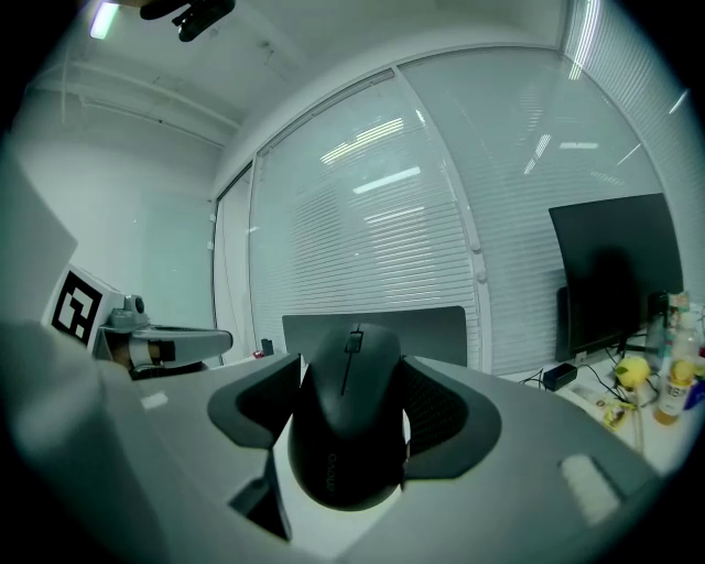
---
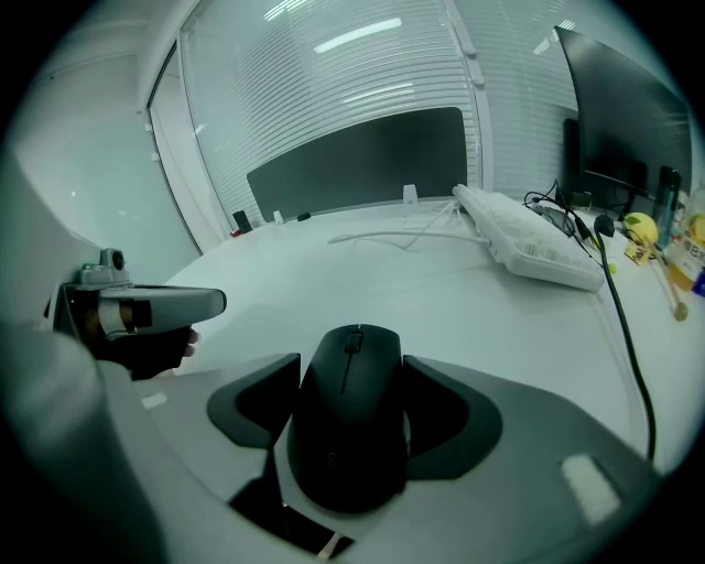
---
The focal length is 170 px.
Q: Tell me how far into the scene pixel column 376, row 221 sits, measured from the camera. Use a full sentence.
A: Relative to the camera, pixel column 376, row 221 sits at a depth of 37 cm.
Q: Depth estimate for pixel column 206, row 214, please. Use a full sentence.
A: Relative to the camera, pixel column 206, row 214 sits at a depth of 145 cm.
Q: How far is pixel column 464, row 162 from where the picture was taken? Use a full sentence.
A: Along the camera's viewing axis, pixel column 464, row 162 is 33 cm out.
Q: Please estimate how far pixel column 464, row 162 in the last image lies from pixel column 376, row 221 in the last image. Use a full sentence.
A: The 3D distance between pixel column 464, row 162 in the last image and pixel column 376, row 221 in the last image comes to 28 cm.
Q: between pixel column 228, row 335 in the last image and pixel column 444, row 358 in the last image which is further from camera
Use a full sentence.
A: Of pixel column 228, row 335 in the last image and pixel column 444, row 358 in the last image, the one sitting further away is pixel column 228, row 335 in the last image.
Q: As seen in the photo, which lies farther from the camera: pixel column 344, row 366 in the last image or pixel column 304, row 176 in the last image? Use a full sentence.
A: Of pixel column 344, row 366 in the last image and pixel column 304, row 176 in the last image, the camera is farther from pixel column 304, row 176 in the last image.
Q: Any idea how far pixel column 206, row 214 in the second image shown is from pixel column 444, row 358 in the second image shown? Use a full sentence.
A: Measured in 3D, the distance from pixel column 206, row 214 in the second image shown to pixel column 444, row 358 in the second image shown is 231 cm.
